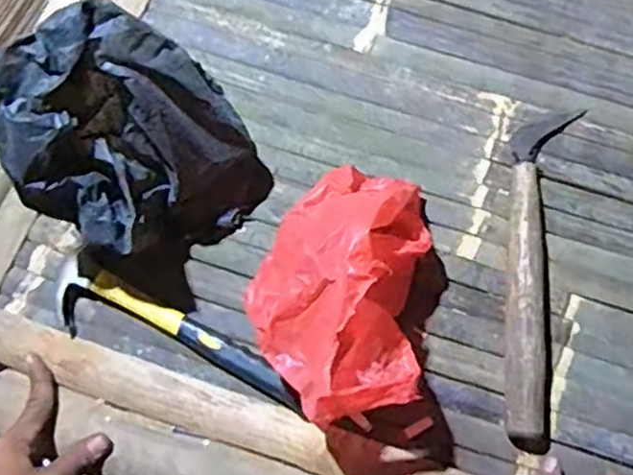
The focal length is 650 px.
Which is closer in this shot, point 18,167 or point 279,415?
point 18,167

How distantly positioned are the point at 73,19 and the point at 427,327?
402 mm

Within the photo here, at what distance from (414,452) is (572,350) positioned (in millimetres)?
173

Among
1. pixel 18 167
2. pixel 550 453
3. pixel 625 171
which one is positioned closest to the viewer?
pixel 18 167

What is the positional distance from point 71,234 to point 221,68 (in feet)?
0.747

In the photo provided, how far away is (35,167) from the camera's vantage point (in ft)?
1.716

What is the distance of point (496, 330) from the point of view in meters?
0.614

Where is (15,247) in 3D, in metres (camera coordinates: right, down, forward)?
(-0.292, 0.008, 0.668)

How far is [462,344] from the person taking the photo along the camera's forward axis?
2.031ft

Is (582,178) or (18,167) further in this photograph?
(582,178)

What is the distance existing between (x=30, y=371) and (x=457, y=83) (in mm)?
502

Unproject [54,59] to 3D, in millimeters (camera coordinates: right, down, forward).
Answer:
(-193, -133, 494)

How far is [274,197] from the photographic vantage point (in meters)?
0.665

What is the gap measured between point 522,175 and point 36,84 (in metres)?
0.432

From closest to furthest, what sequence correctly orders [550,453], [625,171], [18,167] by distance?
[18,167] < [550,453] < [625,171]

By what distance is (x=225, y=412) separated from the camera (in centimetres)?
60.4

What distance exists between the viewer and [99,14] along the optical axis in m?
0.494

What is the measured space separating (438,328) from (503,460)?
12.8cm

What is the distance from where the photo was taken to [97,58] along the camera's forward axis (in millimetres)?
507

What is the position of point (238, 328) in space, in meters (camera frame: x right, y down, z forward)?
(-0.074, 0.087, 0.644)

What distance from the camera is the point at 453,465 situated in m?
0.578

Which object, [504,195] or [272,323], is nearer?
[272,323]

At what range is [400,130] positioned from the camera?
67.4 cm
